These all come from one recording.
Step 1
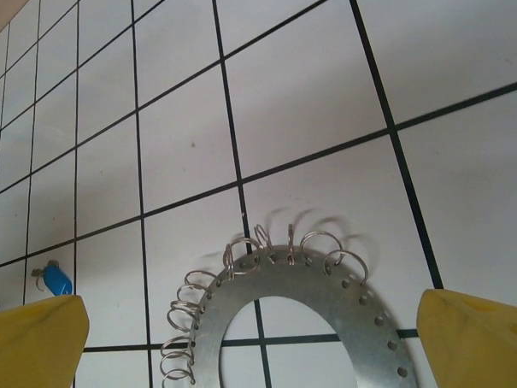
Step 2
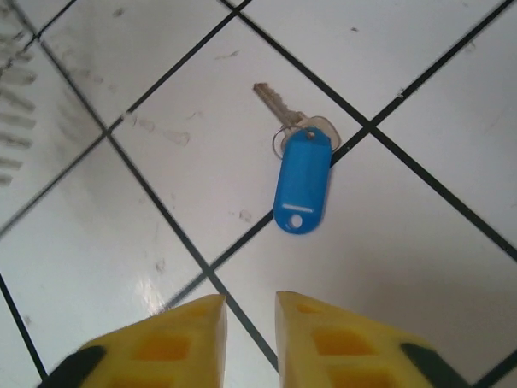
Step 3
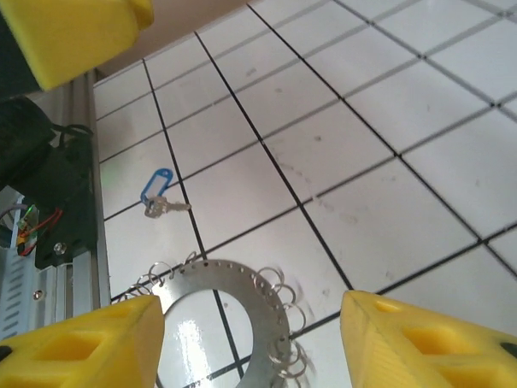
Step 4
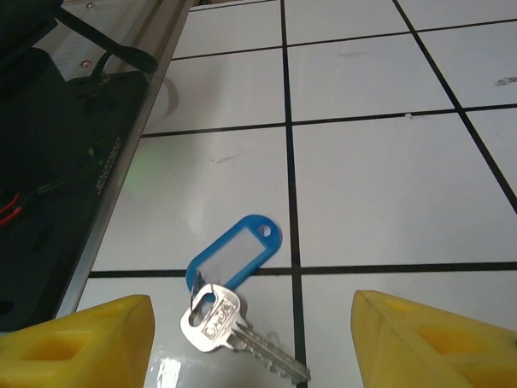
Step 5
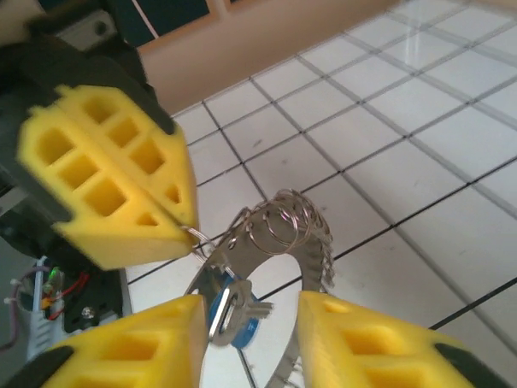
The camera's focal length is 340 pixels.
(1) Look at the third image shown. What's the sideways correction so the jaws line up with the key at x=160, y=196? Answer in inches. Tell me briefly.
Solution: 3.7 inches to the left or so.
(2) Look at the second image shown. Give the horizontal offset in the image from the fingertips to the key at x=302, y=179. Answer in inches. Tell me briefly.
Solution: 0.9 inches to the right, roughly.
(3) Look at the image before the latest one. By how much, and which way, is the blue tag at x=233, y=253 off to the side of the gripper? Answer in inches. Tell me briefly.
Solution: 0.3 inches to the left, more or less.
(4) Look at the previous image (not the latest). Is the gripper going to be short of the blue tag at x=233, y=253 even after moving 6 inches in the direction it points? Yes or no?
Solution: No
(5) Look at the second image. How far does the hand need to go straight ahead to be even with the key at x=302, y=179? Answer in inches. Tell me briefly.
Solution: 2.6 inches.
